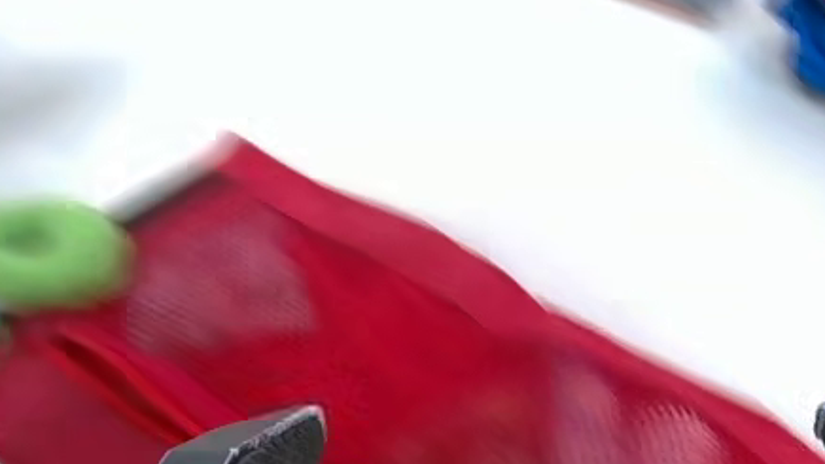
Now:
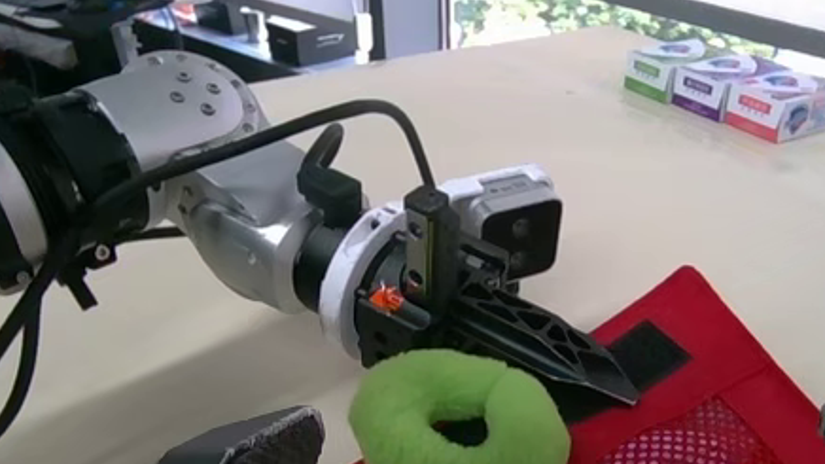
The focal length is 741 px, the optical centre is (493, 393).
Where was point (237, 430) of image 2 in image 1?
on the gripper
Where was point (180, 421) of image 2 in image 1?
out of view
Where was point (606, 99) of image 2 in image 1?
out of view
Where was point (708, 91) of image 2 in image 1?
out of view
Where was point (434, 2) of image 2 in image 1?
out of view
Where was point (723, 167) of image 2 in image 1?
out of view
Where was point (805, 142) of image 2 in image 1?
out of view
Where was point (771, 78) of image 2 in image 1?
out of view
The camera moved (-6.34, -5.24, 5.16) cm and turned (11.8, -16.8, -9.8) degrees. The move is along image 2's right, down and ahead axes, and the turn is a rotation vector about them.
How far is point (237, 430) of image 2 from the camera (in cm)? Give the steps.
Match in image 1: it moves with the camera, so can't triangulate
Estimated depth: about 8.6 cm
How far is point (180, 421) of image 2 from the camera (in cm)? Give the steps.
Match in image 1: out of view, so can't triangulate
Estimated depth: about 33.1 cm
